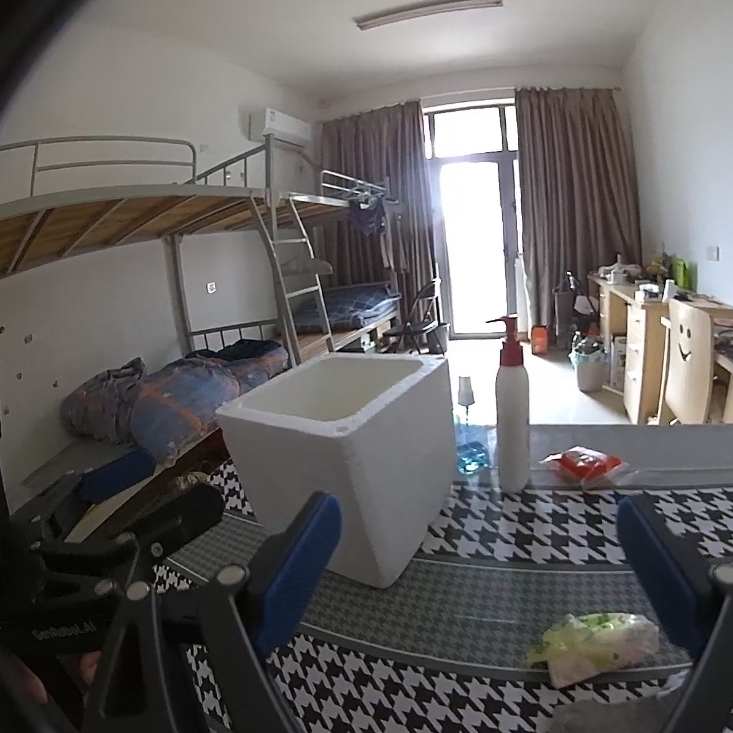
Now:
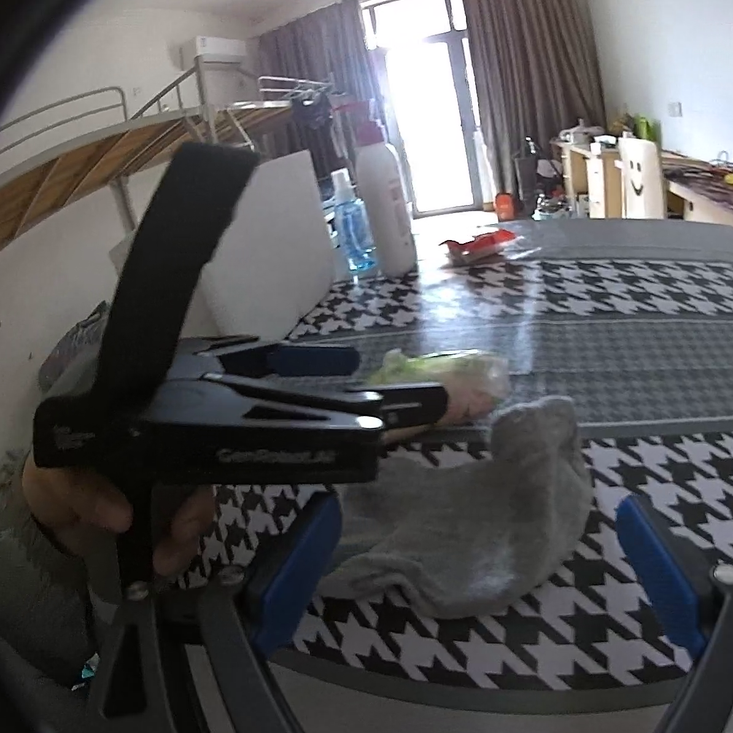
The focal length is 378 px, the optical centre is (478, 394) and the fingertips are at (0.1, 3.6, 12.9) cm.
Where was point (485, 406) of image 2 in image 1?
[642, 659]
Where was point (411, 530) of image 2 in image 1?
out of view
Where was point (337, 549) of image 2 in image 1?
out of view
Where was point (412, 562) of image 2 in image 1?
out of view
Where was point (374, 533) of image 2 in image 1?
out of view
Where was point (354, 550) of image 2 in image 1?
out of view
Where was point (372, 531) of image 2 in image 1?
out of view
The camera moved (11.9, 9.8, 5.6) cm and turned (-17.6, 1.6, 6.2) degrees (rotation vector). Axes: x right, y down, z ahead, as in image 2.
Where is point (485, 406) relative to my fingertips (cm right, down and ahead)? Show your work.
Same point in image 1: (642, 659)
Lens distortion: too large to triangulate
Estimated depth ≈ 18.8 cm
Right of the camera = (x − centre x) × depth / focal length = (485 − 478) × 18.8 / 378 = 0.3 cm
Down from the camera = (y − centre y) × depth / focal length = (406 − 394) × 18.8 / 378 = 0.6 cm
Offset = (right, down, depth) − fingertips = (0.3, 0.6, 18.8) − (0.1, 3.6, 12.9) = (0.2, -3.0, 5.9) cm
Is that point where the fingertips would close? no
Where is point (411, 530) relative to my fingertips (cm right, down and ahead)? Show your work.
Same point in image 1: out of view, so can't triangulate
Estimated depth ≈ 14.3 cm
Right of the camera ≈ -2.7 cm
Down from the camera ≈ 5.5 cm
Offset = (right, down, depth) − fingertips = (-2.7, 5.5, 14.3) − (0.1, 3.6, 12.9) = (-2.8, 1.9, 1.4) cm
Is that point where the fingertips would close? no
